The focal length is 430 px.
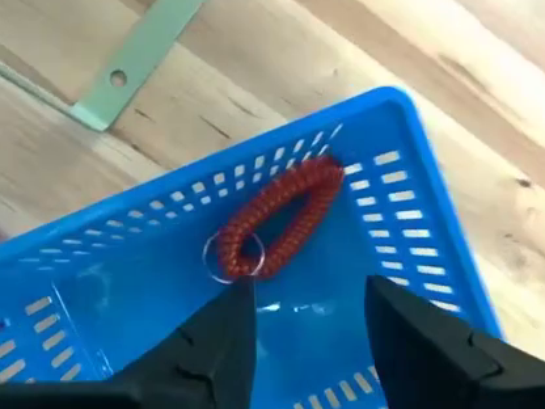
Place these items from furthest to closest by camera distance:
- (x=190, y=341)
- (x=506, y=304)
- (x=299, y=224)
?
(x=506, y=304)
(x=299, y=224)
(x=190, y=341)

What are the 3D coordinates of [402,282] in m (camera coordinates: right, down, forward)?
(0.054, 0.032, 0.175)

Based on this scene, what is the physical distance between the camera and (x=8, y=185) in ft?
0.548

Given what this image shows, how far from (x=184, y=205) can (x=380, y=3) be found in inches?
4.79

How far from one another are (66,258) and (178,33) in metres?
0.099

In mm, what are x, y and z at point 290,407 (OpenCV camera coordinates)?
(8, 87, 180)

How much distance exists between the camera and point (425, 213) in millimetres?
136

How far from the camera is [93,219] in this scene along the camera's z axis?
0.378 feet

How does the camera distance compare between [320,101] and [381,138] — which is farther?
[320,101]

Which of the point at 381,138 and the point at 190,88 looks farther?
the point at 190,88

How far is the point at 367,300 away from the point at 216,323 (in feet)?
0.137

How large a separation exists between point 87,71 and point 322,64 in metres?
0.096

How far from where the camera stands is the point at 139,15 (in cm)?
17.3

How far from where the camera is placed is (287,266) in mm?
180

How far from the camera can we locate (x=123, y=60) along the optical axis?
17.2 cm

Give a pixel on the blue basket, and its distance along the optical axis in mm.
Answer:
(414,126), 125 mm

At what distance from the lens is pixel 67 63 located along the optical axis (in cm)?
17.0

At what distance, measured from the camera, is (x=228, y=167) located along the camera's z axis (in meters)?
0.122

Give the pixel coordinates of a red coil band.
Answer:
[277,218]
